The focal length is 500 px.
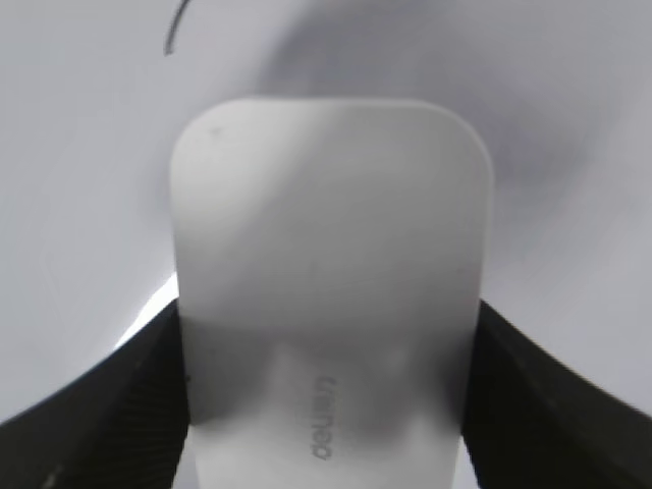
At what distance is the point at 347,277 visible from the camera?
0.315 feet

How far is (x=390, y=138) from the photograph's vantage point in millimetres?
91

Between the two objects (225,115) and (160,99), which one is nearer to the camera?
(225,115)

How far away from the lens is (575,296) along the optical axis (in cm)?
20.1

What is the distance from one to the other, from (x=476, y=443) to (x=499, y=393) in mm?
19

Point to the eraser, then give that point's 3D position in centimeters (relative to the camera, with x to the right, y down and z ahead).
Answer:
[326,233], at (0.0, 0.1, 9.4)

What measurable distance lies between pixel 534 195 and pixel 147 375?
15.5cm

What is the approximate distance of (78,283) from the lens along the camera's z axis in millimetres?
191

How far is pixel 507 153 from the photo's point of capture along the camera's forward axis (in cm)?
18.6

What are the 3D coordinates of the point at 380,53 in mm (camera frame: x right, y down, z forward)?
(18, -61, 176)

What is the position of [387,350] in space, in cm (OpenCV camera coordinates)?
(1.2, 2.5, 10.0)

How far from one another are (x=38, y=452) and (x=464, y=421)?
0.080 meters

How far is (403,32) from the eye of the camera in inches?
6.88

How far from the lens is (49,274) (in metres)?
0.190

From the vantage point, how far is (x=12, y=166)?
0.181 meters

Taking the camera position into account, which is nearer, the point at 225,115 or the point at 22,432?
the point at 22,432

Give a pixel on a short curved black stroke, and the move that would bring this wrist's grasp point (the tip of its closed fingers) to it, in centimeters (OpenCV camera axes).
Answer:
[172, 32], offset (-5.2, -9.2, 5.2)

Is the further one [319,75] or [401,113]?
[319,75]

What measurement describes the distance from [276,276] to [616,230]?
157 mm
